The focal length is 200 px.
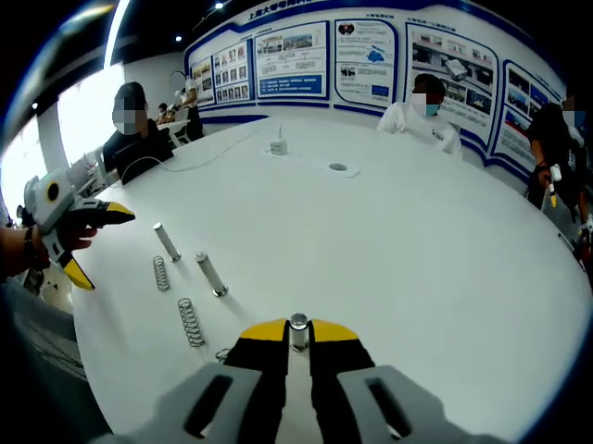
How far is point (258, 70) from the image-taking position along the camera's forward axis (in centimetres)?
207.9

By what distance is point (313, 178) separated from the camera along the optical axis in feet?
1.246

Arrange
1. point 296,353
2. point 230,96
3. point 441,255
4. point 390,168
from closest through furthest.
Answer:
point 296,353
point 441,255
point 390,168
point 230,96

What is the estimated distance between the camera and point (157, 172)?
0.479 metres

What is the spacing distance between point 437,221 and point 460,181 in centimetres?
30.6

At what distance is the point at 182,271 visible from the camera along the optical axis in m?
0.207

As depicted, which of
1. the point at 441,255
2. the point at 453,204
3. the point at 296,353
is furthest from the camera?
the point at 453,204

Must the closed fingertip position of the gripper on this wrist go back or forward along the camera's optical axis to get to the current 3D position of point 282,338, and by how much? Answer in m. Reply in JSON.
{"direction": "back", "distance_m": 0.043}

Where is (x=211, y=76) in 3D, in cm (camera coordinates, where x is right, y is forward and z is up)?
(-167.4, 258.5, 290.7)

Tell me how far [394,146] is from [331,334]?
707 millimetres

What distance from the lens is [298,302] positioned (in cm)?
18.3

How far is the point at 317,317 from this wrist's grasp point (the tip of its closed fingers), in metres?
0.051

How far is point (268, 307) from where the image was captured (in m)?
0.178

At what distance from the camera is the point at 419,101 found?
2.655ft

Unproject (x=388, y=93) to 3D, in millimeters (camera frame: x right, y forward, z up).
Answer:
(887, 1457, 1348)

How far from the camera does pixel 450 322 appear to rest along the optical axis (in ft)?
0.481

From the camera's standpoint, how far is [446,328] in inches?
5.60

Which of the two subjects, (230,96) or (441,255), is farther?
(230,96)

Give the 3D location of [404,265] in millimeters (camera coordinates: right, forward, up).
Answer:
(128, 213, -45)

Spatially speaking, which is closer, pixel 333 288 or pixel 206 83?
pixel 333 288

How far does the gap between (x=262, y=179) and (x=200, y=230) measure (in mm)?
169

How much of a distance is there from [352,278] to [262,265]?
0.334 ft

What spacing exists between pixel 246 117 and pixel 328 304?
3377 mm

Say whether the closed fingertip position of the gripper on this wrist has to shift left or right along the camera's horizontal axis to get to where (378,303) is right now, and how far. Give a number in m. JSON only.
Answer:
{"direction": "right", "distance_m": 0.076}

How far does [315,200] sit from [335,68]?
214.3cm

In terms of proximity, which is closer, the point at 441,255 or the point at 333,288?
the point at 333,288

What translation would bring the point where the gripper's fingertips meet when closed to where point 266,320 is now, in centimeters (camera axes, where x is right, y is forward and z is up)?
(-3.5, 4.2, -2.4)
